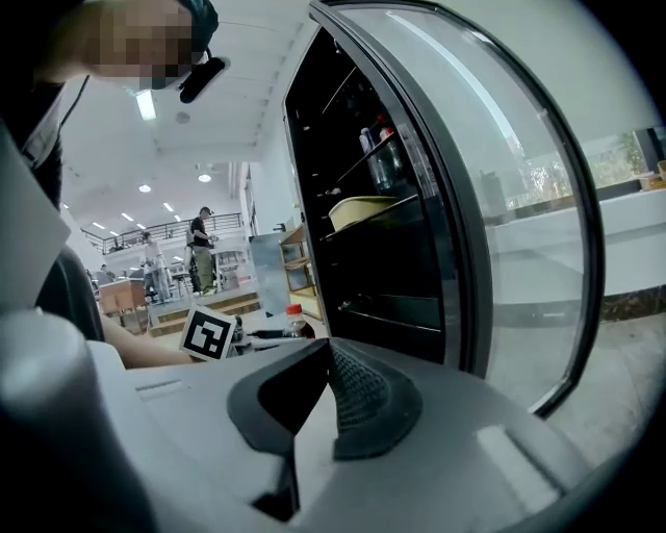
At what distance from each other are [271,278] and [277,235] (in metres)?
0.423

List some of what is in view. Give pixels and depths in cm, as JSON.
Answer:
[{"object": "bottle", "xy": [297, 318], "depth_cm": 25.6}]

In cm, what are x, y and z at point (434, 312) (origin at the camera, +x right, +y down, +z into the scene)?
(23.9, 12.0, 31.9)

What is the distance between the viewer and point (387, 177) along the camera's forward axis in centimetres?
43.6

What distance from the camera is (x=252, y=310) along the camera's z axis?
1.717 meters

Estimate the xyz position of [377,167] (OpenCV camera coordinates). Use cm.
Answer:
(14.4, -29.9, 44.5)

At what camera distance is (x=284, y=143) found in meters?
1.668

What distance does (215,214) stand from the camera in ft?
18.753

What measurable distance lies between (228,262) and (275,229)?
1.393m

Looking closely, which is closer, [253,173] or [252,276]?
[252,276]

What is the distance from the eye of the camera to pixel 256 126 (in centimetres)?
196.7

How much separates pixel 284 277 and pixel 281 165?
4.614ft

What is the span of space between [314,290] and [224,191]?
7.096m

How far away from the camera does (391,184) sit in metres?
0.439

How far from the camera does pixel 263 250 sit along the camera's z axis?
1428 mm

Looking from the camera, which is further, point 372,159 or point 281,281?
point 281,281

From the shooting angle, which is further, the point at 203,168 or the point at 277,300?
the point at 203,168

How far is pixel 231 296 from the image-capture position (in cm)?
193.4
